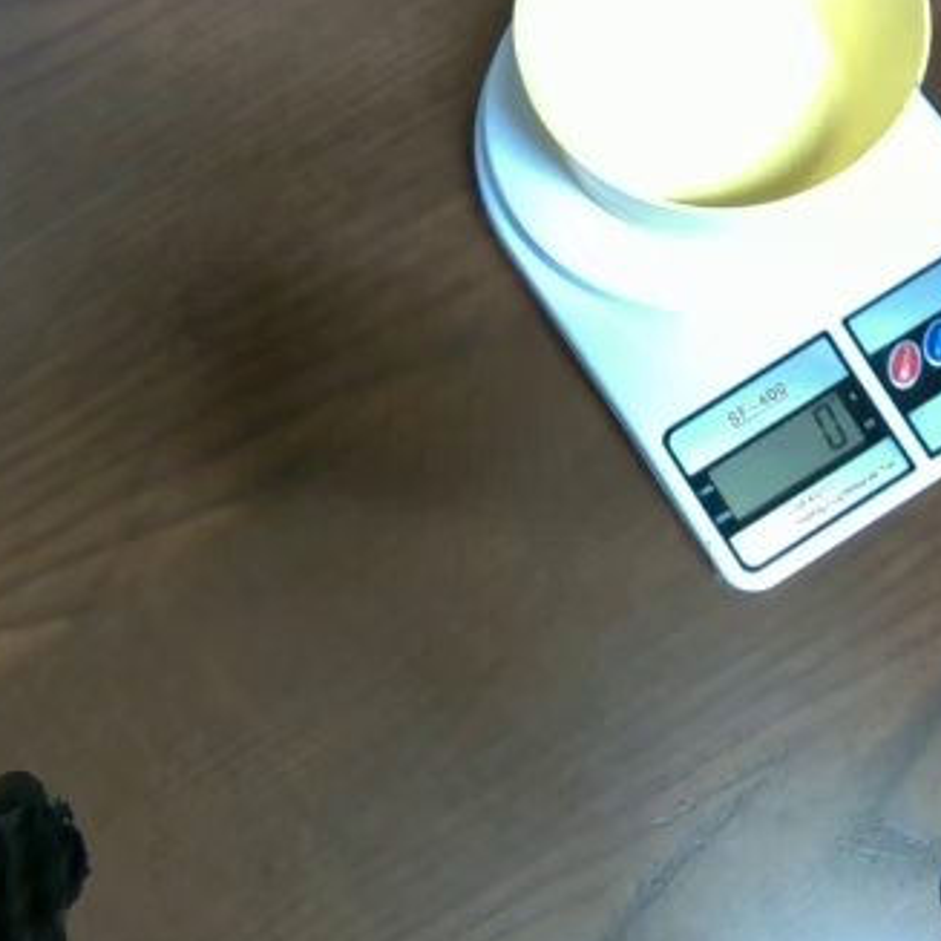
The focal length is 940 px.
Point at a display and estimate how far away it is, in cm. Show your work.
Pixel: (815, 435)
Endpoints: (723, 496), (849, 415)
Apparent size = √((849 − 723)² + (496 − 415)²) = 150 px
Real size ≈ 5.1 cm
Depth = focal length × real size / apparent size = 940 × 5.1 / 150 = 32.0 cm
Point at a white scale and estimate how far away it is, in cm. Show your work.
Pixel: (821, 352)
Endpoints: (579, 356), (940, 115)
Apparent size = √((940 − 579)² + (356 − 115)²) = 434 px
Real size ≈ 15.2 cm
Depth = focal length × real size / apparent size = 940 × 15.2 / 434 = 32.9 cm
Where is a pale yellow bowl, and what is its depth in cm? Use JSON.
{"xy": [720, 93], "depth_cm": 30.6}
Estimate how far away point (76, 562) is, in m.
0.333
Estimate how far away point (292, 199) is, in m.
0.355
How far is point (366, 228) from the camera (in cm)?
35.1
